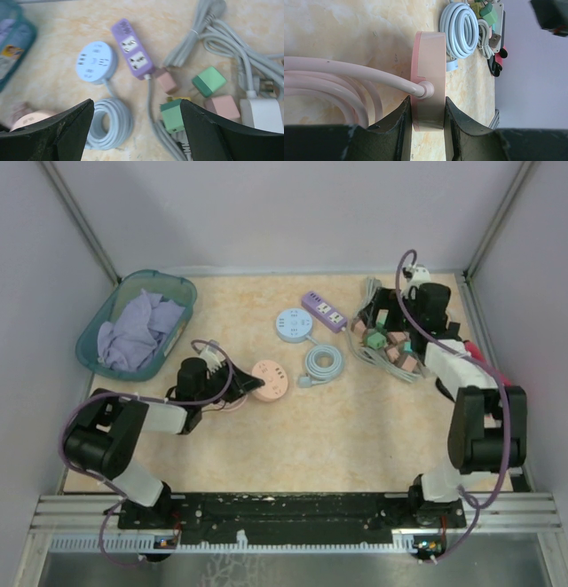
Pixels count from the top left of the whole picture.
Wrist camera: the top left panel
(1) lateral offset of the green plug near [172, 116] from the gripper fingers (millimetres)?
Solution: Approximately 53 mm right.
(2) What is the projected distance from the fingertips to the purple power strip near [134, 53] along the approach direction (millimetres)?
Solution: Around 175 mm to go.
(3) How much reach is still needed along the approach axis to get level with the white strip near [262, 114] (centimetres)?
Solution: Estimated 0.8 cm.
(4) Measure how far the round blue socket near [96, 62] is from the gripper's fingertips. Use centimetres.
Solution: It measures 24.3 cm.
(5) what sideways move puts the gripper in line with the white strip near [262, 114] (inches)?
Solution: Looks like 6.4 in right.
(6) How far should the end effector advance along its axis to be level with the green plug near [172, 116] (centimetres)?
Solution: Still 2.6 cm.
